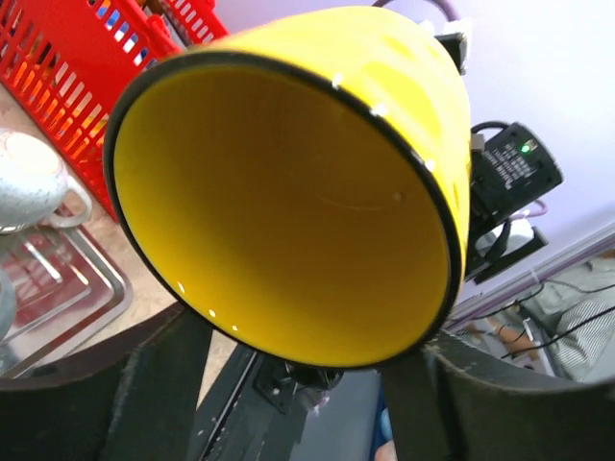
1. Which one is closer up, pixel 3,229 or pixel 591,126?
Pixel 3,229.
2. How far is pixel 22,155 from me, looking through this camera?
35.3 cm.
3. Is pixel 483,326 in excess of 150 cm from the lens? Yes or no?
No.
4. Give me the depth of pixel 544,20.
64.0 cm.
